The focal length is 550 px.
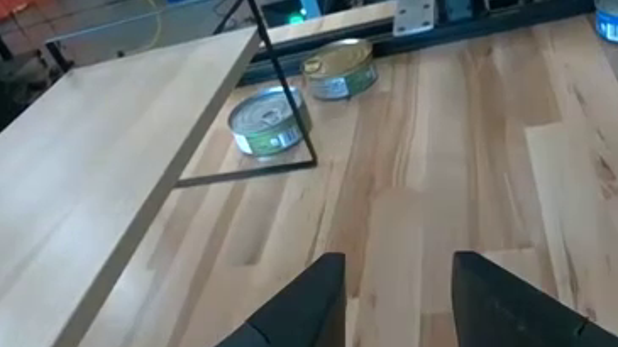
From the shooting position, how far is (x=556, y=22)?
59.9 centimetres

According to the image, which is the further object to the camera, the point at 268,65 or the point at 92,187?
the point at 268,65

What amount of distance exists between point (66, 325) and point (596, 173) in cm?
36.3

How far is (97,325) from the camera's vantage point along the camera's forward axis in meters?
0.46

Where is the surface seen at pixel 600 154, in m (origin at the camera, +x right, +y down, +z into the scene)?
(0.228, -0.015, 0.410)

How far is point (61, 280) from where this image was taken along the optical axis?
0.26 metres

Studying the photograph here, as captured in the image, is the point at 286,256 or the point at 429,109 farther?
the point at 429,109

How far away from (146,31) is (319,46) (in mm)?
3460

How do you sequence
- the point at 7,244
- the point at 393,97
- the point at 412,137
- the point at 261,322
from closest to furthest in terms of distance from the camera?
1. the point at 261,322
2. the point at 7,244
3. the point at 412,137
4. the point at 393,97

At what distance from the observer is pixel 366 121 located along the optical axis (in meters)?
0.57

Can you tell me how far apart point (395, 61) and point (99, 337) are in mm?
432

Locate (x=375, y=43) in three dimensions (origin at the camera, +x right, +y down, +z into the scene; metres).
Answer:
(0.082, -0.159, 0.669)

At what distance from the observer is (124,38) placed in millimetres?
3888

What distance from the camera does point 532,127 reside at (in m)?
0.47

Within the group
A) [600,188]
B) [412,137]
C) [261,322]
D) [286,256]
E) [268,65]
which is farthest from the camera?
[268,65]

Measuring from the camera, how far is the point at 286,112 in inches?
22.39

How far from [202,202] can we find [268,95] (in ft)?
0.46

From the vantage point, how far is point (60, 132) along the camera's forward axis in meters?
0.41

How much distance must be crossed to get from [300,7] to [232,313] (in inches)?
73.46

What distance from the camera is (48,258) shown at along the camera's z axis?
0.928 ft

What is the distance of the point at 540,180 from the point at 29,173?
0.36 m

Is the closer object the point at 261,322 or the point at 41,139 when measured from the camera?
the point at 261,322

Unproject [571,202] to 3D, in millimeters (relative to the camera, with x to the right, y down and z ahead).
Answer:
(191, 21, 383)
